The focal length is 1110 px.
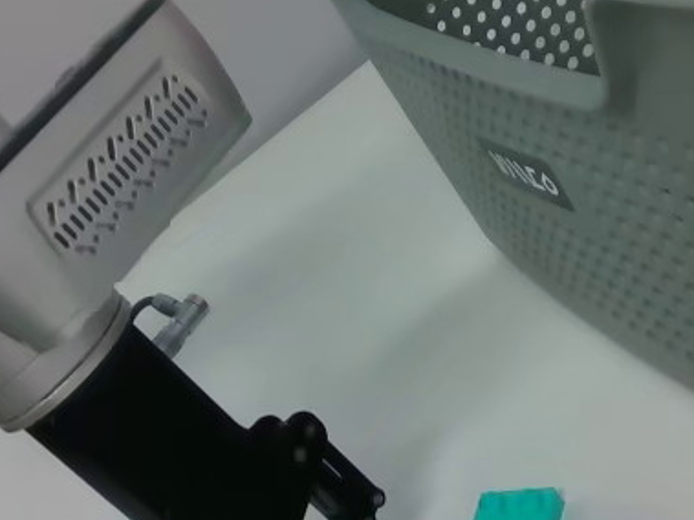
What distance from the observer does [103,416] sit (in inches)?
12.99

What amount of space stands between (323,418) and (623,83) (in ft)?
0.961

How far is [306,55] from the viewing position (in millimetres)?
832

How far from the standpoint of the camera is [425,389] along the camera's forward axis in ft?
1.637

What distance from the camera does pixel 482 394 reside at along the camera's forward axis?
18.64 inches

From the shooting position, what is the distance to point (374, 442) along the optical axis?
19.35 inches

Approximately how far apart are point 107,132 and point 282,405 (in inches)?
10.70

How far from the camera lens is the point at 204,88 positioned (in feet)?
1.054

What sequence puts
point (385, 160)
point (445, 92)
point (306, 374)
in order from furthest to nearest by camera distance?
point (385, 160)
point (306, 374)
point (445, 92)

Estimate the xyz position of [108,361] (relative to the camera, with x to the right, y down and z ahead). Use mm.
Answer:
(-70, 30, 328)

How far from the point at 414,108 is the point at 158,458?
0.629 feet

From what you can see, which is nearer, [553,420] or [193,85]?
[193,85]

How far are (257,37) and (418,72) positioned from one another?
0.427m

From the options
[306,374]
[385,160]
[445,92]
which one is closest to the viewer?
[445,92]

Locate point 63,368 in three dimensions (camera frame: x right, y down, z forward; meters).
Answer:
(-0.082, 0.031, 0.320)

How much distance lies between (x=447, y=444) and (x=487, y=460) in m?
0.026

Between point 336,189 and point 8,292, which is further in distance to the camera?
point 336,189

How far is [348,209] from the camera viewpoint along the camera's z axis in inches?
26.38

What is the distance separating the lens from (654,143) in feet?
0.925

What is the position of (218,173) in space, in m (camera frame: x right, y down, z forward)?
(-0.096, -0.065, 0.838)

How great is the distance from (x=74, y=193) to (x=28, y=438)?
0.425 meters

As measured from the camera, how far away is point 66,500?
0.606 m

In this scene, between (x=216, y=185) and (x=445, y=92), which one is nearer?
(x=445, y=92)
